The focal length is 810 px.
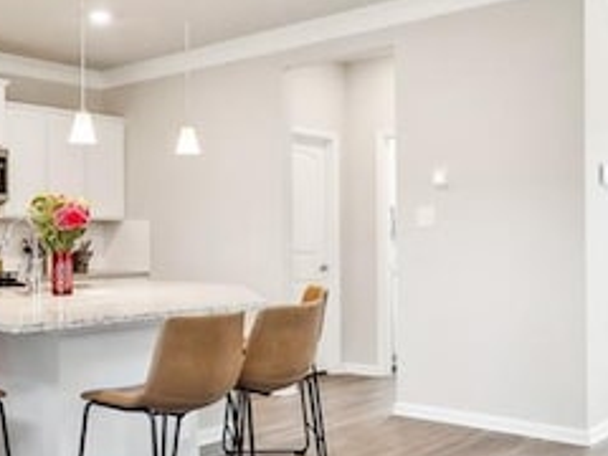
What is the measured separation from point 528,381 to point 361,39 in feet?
7.98

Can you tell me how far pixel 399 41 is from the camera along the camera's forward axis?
17.7 ft

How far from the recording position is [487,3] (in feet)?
16.4

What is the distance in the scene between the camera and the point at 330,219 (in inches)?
283

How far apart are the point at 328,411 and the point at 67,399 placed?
2.76 meters

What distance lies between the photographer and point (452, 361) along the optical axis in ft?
16.8

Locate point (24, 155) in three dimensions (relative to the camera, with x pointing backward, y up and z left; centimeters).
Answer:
(-621, 57, 222)

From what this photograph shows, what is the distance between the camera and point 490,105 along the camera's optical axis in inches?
197

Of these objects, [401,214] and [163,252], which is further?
[163,252]

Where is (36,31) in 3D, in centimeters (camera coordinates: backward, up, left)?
(-575, 142, 195)

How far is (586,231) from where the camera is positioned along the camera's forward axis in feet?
15.4

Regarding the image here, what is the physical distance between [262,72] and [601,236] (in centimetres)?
264

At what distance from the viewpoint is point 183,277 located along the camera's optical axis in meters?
6.66

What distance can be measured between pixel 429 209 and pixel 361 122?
7.04 ft

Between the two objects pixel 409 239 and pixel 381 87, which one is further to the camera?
pixel 381 87

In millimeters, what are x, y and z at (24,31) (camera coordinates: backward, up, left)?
(-5741, 1422, 2042)

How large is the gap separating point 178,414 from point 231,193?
3.73 m

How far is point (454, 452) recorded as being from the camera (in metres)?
4.45

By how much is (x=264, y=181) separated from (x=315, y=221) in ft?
3.56

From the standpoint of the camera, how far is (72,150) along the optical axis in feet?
21.6

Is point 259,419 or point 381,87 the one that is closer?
point 259,419
